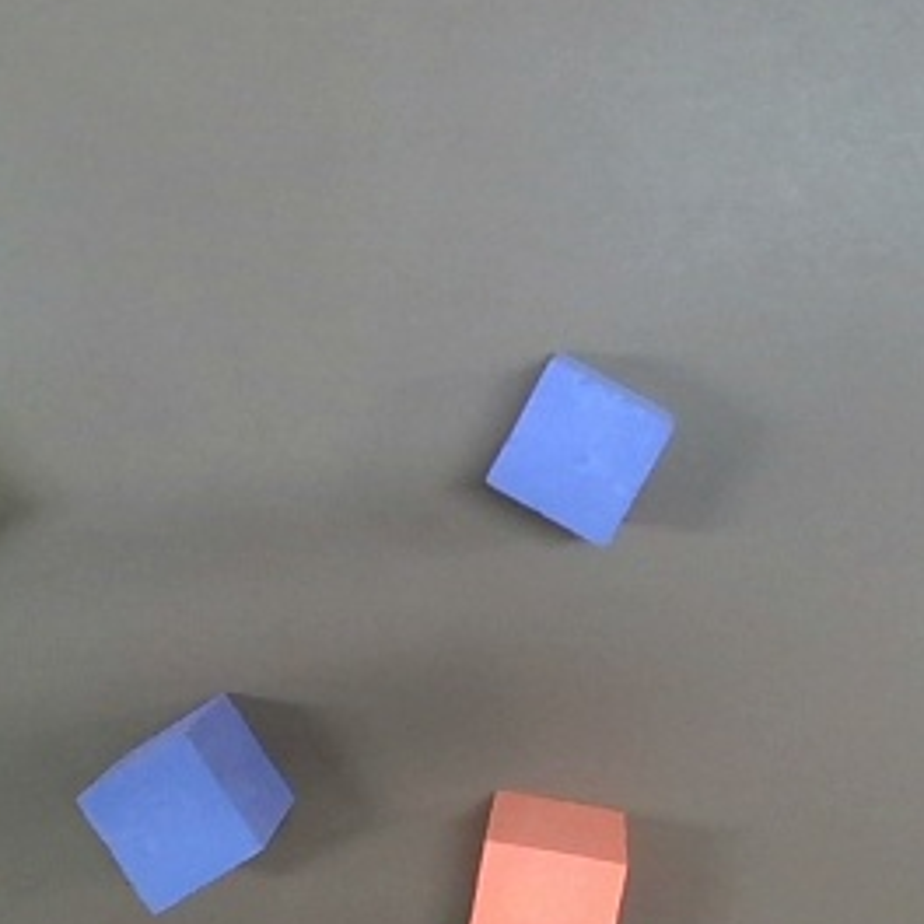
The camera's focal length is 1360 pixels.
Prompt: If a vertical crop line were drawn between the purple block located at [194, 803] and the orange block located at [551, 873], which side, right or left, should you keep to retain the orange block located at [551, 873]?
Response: Right.

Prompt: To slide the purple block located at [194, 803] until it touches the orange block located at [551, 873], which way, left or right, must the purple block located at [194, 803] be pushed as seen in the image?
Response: Right.

